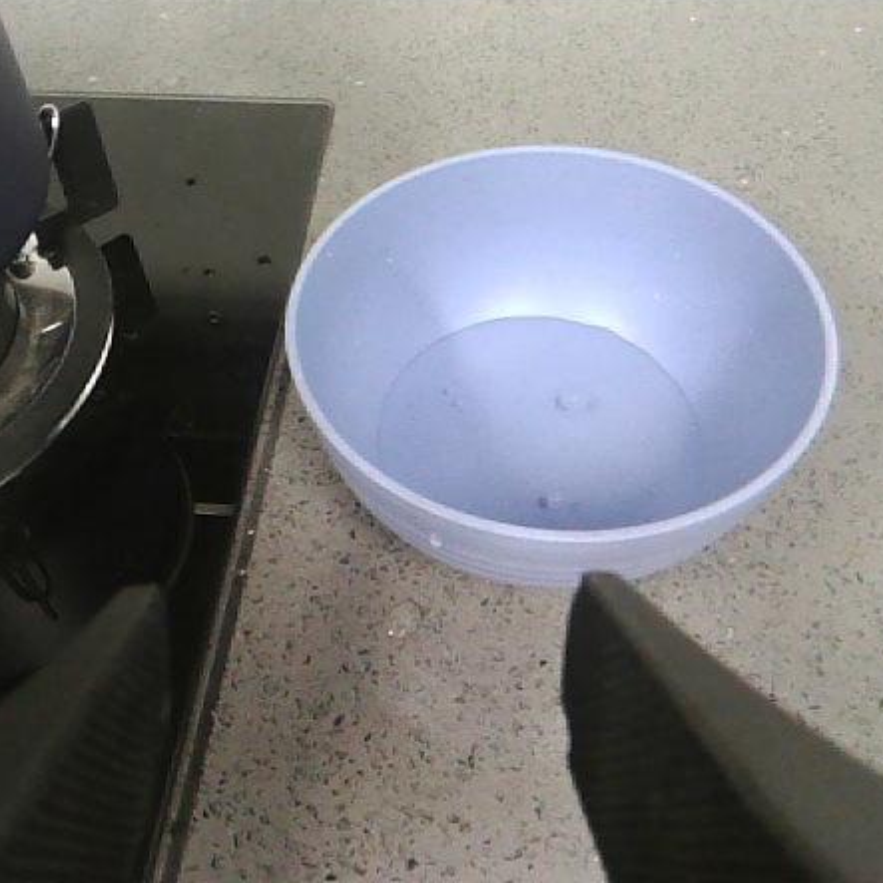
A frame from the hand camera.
From the image, the width of the light bowl is estimated at 14 centimetres.
The image puts the light bowl at a depth of 34 centimetres.
